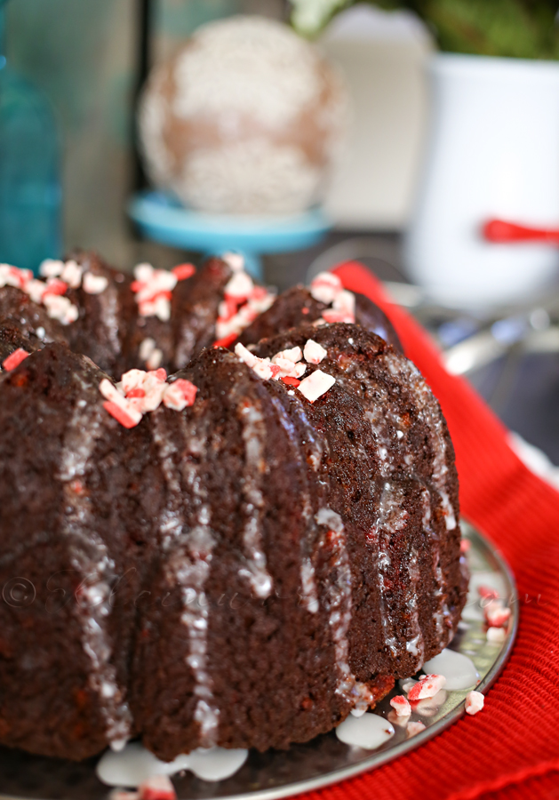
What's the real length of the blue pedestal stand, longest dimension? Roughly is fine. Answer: 94 millimetres
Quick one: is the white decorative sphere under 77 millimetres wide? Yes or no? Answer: no
